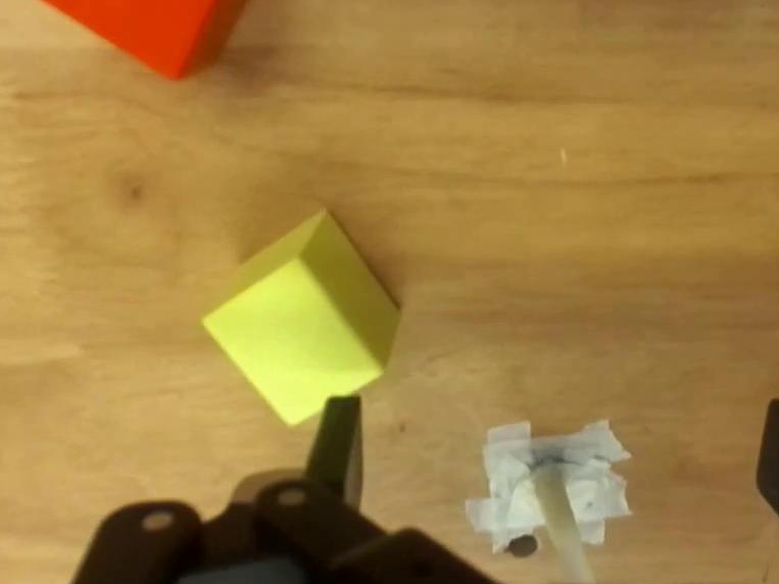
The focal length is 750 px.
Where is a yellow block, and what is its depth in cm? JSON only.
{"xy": [300, 322], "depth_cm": 16.7}
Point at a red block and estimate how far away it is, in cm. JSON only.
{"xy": [159, 8], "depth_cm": 13.5}
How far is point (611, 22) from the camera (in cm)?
17.1
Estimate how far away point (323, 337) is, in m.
0.17
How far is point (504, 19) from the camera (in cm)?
16.9
